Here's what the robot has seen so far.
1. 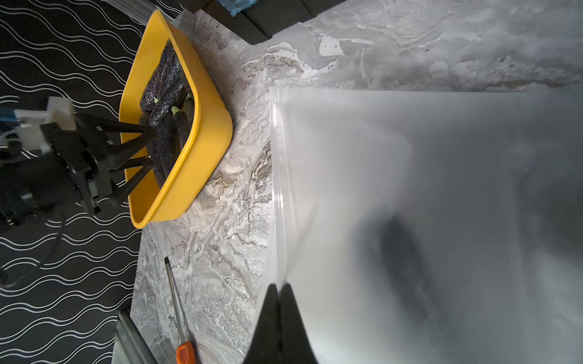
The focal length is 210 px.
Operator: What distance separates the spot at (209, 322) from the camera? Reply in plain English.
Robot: About 294 mm.
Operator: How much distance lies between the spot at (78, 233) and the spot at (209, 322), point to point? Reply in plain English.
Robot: They're about 392 mm apart.
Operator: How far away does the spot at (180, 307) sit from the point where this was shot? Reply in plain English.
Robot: Looks like 344 mm.
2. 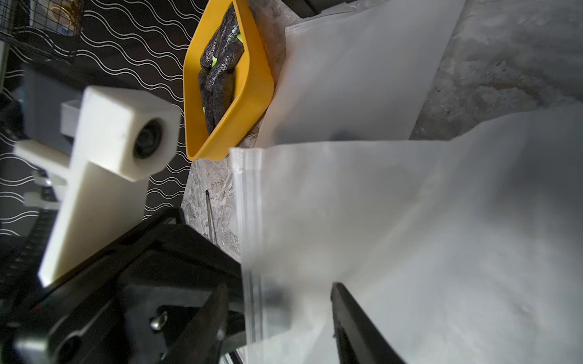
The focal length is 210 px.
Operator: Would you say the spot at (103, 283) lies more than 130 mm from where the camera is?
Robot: No.
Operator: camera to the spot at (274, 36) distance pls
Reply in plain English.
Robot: It's about 391 mm away.
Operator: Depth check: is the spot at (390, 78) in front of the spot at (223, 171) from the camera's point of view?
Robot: Yes.
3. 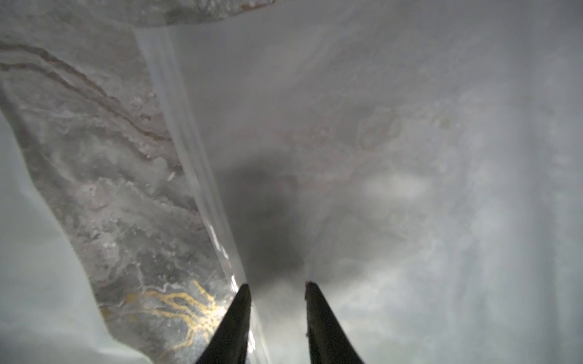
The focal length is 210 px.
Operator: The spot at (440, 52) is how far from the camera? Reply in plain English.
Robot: Its depth is about 92 mm.
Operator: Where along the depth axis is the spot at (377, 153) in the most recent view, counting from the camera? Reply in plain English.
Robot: 98 mm or so.
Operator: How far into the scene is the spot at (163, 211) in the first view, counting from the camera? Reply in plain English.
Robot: The camera is 310 mm from the spot at (163, 211) in the first view.
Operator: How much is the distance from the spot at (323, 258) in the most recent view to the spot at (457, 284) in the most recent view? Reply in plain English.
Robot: Around 70 mm.
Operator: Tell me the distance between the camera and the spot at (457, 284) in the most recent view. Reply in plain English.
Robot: Maybe 110 mm.
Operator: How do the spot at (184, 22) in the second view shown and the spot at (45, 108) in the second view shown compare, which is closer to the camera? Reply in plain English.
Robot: The spot at (45, 108) in the second view shown, I think.
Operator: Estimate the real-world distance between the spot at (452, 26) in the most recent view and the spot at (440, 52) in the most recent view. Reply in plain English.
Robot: Around 10 mm, point to point.
